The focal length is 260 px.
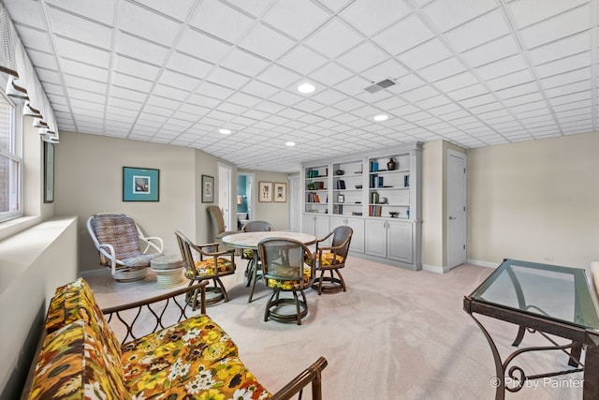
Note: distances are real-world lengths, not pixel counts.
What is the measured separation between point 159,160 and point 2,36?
12.8 ft

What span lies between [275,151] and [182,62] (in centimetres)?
361

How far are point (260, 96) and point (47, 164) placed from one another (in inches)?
112

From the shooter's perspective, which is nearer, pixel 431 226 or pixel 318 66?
pixel 318 66

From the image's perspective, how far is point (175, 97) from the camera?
8.68ft

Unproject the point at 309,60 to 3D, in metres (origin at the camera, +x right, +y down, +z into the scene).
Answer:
(0.07, -1.06, 1.95)

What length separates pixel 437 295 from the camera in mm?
3379

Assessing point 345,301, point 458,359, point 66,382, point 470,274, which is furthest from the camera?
point 470,274

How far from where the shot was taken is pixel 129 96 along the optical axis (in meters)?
2.59

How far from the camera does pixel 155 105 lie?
285cm

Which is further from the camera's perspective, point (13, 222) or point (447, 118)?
point (447, 118)

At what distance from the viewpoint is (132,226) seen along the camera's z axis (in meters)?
4.21

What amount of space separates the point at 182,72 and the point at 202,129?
5.80ft

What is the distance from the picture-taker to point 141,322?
253 centimetres

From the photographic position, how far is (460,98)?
2.65m

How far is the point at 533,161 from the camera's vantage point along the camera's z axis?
4.41 m

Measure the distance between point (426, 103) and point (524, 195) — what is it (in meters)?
3.23

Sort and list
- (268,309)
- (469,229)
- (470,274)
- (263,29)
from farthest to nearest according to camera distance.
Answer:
(469,229), (470,274), (268,309), (263,29)

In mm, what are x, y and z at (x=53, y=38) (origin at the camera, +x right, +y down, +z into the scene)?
(-1591, -1043, 1665)

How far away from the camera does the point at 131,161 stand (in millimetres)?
4512

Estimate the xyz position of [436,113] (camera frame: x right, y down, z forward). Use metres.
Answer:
(1.66, -1.04, 3.11)

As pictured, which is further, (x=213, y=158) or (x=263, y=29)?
(x=213, y=158)

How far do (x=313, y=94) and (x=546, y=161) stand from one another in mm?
4371
